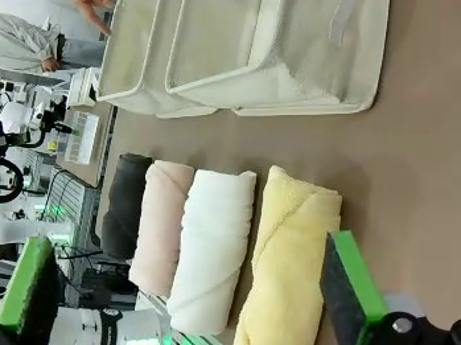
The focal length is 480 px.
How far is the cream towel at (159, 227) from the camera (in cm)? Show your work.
True span ≈ 20.8 cm
Edges: (148, 292), (171, 163)
Apparent span = √((171 - 148)² + (292 - 163)²) = 131 px
Depth = focal length × true span / apparent span = 480 × 20.8 / 131 = 76.2 cm
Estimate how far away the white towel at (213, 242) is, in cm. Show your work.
True span ≈ 20.2 cm
Edges: (197, 334), (225, 175)
Apparent span = √((225 - 197)² + (334 - 175)²) = 161 px
Depth = focal length × true span / apparent span = 480 × 20.2 / 161 = 60.2 cm
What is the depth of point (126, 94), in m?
0.742
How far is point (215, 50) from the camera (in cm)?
67.9
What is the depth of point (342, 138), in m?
0.488
